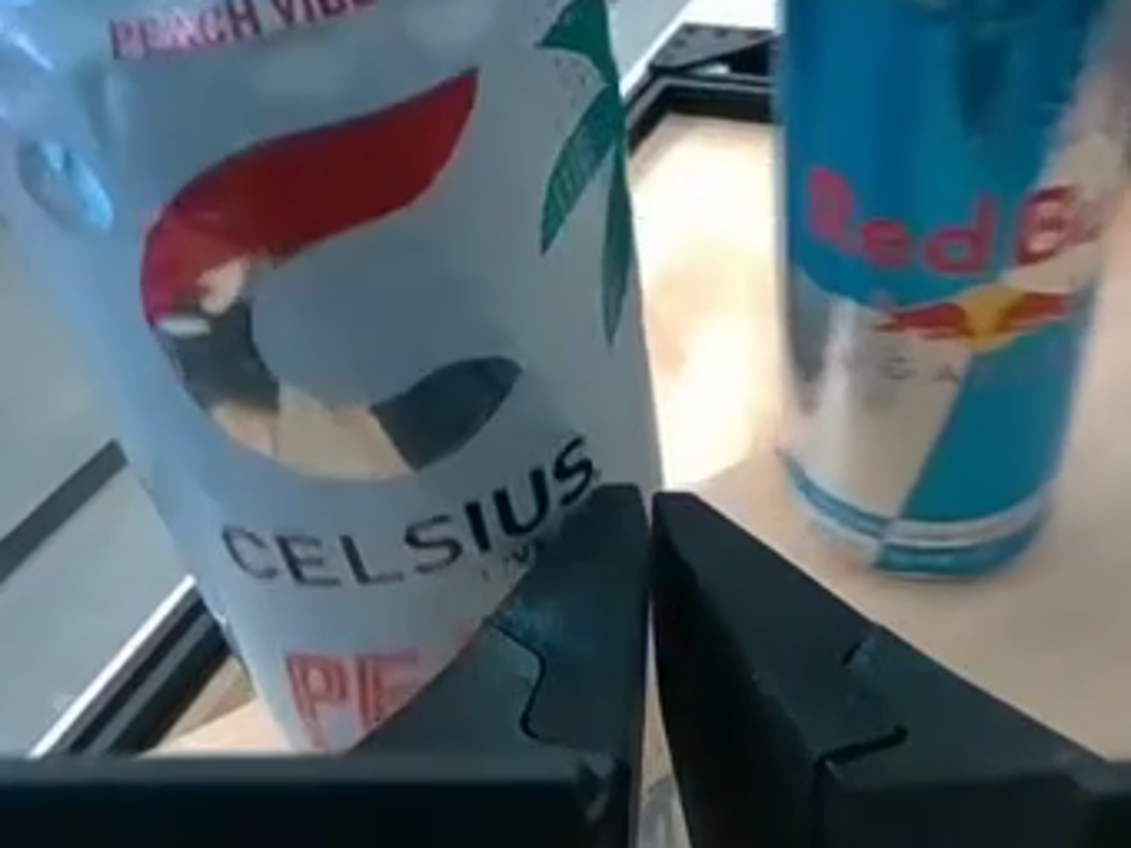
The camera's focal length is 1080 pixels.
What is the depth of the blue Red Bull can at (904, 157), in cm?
15.2
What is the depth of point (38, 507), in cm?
168.0
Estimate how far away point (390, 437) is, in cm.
9.6
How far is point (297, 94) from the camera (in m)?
0.076
